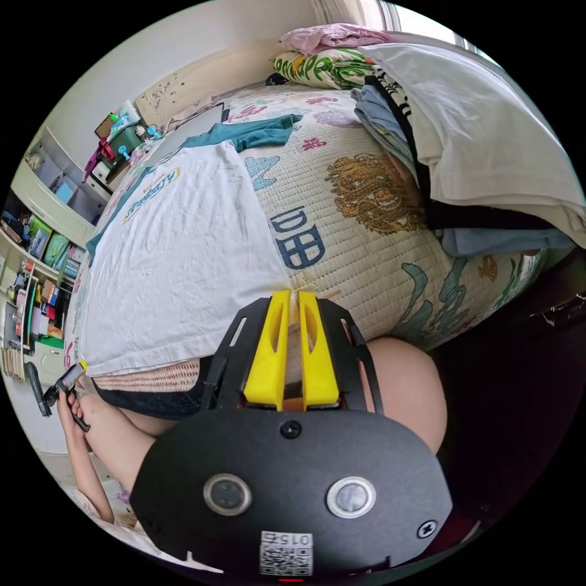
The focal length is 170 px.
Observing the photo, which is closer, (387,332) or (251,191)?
(387,332)

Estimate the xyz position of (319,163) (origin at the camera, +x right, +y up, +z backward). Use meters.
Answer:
(0.074, 0.341, -0.356)

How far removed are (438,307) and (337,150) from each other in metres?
0.461

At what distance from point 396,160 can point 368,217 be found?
0.204 metres

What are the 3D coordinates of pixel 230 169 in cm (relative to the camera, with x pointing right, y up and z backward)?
(-16.8, 35.9, -38.7)

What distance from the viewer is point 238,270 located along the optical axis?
11.25 inches

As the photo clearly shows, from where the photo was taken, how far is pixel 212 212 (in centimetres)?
34.2

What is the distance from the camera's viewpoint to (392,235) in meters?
0.266

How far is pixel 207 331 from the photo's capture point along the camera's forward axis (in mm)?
271

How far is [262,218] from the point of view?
0.322 meters

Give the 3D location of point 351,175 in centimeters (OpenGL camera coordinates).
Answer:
(14.2, 28.2, -32.5)

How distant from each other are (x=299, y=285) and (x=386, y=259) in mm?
156

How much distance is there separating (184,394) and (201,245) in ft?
0.999

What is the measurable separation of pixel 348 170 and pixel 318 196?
11.9 centimetres

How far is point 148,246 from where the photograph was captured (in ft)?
1.198

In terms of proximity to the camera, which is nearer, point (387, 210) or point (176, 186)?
point (387, 210)

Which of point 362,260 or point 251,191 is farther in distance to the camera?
point 251,191

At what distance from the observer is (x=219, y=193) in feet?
1.176

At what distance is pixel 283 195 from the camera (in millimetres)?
337

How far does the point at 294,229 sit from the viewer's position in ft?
1.000

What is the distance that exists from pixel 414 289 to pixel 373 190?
22.1 cm
